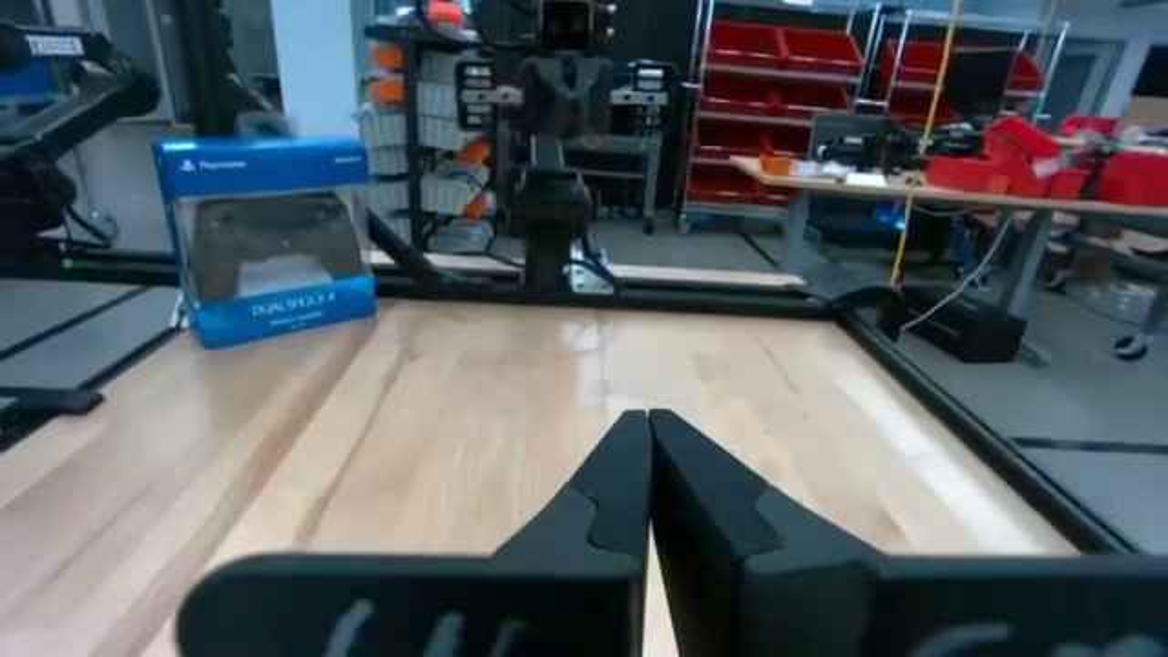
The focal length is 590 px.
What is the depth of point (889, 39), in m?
3.966
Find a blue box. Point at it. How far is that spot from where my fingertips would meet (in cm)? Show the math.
Where the fingertips would meet: pixel (642, 431), depth ≈ 10.9 cm
Blue box: pixel (265, 210), depth ≈ 54.2 cm
Forward = object depth - fingertip depth = 54.2 - 10.9 = 43.3 cm
Right of the fingertips ≈ -30.6 cm
Down from the fingertips ≈ -13.0 cm
Distance = √(forward² + right² + down²) = √(43.3² + (-30.6)² + (-13.0)²) = 54.6 cm
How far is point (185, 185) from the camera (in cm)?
48.7
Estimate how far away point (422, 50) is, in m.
2.454
